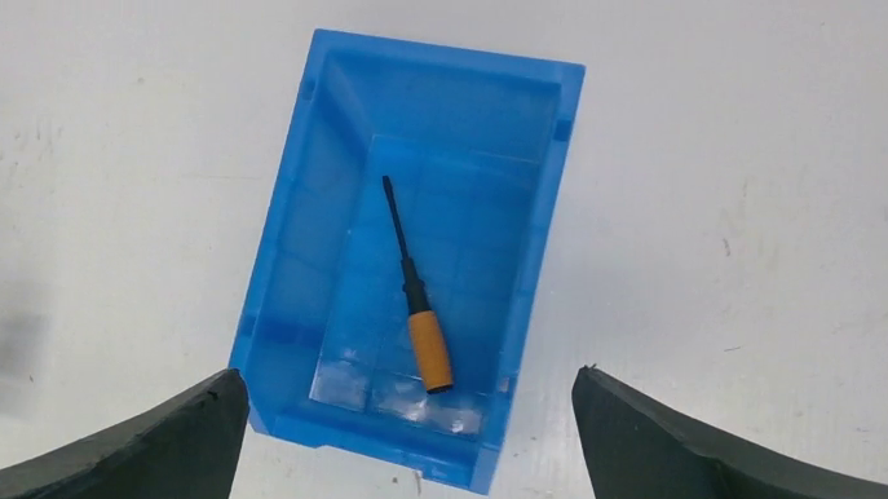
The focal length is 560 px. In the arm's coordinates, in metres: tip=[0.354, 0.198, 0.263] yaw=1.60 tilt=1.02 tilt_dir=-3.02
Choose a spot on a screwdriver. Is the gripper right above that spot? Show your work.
Screwdriver: at (429, 345)
Going straight down, the gripper lands at: (466, 386)
Offset right in the image ≈ -0.023 m
Offset up in the image ≈ 0.027 m
Image right, in the arm's axes = (cos(yaw), sin(yaw)) = (cos(1.60), sin(1.60)) = (-0.029, 1.000)
Image up, in the arm's axes = (-sin(yaw), cos(yaw)) = (-1.000, -0.029)
Move = offset right × image right + offset up × image up = -0.023 × (-0.029, 1.000) + 0.027 × (-1.000, -0.029) = (-0.026, -0.024) m
Target = tip + move = (0.354, 0.198) + (-0.026, -0.024) = (0.328, 0.174) m
Distance to move = √((-0.026)² + (-0.024)²) = 0.035 m
Lined up (within 0.02 m)? 0.035 ≥ 0.02, so no
